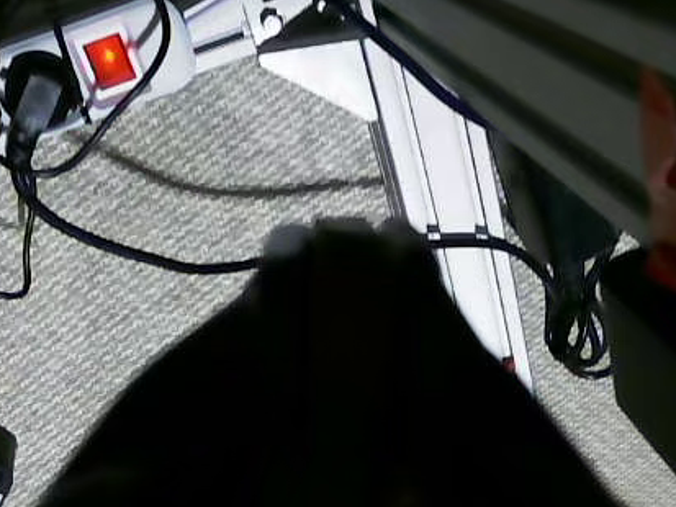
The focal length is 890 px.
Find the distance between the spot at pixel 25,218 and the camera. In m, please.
It's roughly 0.593 meters from the lens.
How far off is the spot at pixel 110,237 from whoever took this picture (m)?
Close to 0.616 meters.
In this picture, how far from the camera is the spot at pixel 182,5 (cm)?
Around 50.2 centimeters.
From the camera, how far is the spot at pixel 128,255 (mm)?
The depth is 614 millimeters.
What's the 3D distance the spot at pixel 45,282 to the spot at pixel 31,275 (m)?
Somewhere around 0.010 meters.
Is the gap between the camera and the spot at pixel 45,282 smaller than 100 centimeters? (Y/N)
Y
